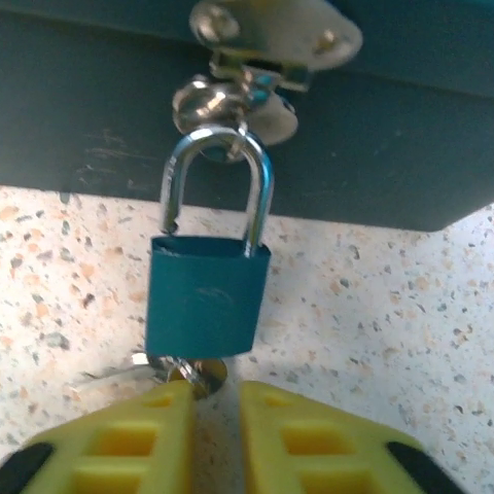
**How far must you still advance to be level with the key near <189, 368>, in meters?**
Approximately 0.005 meters

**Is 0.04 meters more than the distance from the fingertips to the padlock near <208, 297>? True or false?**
True

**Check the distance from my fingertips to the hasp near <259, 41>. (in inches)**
Approximately 2.9 inches

